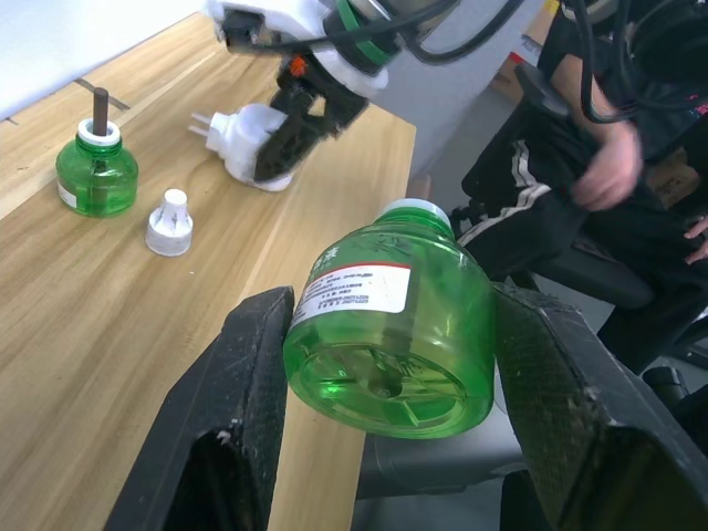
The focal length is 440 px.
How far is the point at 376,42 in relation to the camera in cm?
25.3

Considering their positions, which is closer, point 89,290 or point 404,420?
point 404,420

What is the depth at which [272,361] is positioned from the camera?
79mm

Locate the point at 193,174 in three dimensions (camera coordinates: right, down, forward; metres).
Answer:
(-0.123, -0.069, 0.334)

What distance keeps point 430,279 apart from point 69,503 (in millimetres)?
202

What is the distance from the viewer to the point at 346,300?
84 mm

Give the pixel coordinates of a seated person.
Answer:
[597, 166]

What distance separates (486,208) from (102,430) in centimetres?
93.1

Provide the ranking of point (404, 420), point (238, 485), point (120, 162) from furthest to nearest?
point (120, 162) > point (404, 420) > point (238, 485)

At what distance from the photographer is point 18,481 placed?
188 millimetres

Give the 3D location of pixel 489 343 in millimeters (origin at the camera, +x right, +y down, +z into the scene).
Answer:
(28, 16, 89)

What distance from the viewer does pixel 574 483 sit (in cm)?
6.2

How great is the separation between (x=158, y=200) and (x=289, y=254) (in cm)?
9.8

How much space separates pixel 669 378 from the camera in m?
0.539

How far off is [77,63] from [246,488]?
1.296 ft

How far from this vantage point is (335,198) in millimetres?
388

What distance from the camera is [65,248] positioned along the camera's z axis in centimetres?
25.9

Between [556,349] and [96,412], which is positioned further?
[96,412]
